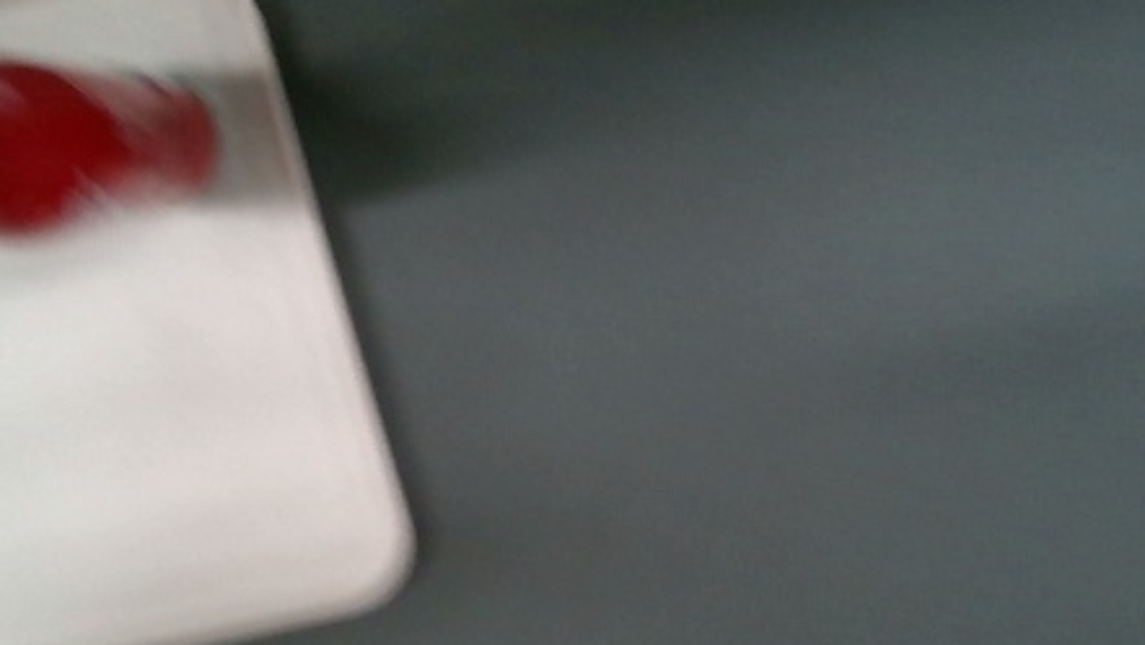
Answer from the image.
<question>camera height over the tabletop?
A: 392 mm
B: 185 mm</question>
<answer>A</answer>
